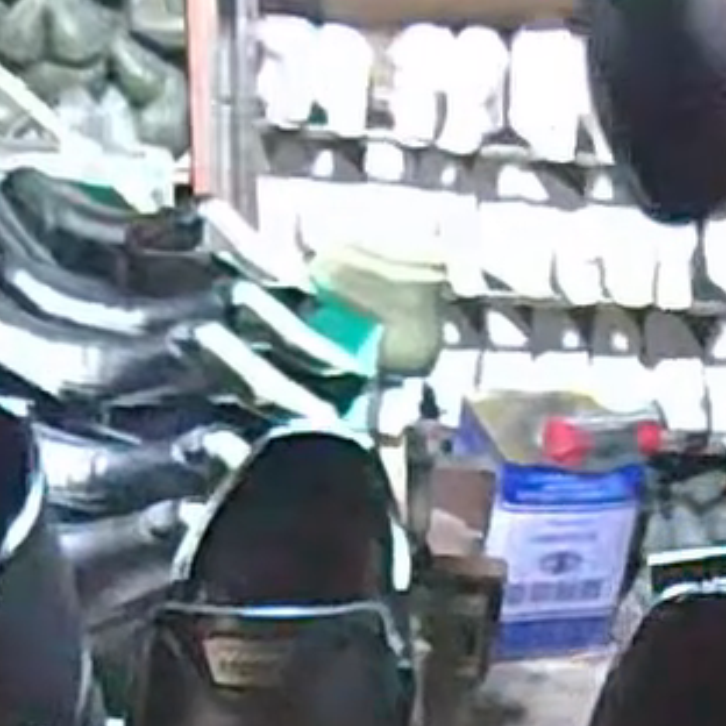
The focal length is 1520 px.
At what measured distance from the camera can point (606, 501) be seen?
2220mm

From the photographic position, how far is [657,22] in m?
0.81

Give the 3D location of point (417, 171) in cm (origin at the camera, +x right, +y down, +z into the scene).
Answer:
(8.7, -29.6, 238.3)

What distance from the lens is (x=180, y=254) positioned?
4.254ft

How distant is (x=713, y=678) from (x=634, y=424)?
1.86 meters

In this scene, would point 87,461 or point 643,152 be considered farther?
point 87,461

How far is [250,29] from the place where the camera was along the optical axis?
7.198ft

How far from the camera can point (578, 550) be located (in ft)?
7.31

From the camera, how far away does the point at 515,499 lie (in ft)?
7.20

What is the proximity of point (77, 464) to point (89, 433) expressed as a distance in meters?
0.04

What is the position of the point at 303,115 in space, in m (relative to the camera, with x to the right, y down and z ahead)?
(-0.080, -0.348, 2.192)

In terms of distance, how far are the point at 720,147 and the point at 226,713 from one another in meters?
0.55

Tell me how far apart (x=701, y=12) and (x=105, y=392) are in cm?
51.2

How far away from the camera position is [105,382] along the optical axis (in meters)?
1.12

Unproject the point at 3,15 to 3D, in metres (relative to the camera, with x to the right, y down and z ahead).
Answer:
(-0.463, -0.450, 2.073)

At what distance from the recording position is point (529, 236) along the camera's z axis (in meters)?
2.32

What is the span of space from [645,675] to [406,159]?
2.10 meters

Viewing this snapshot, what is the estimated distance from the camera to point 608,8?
32.09 inches

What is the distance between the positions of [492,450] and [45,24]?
2.754 feet
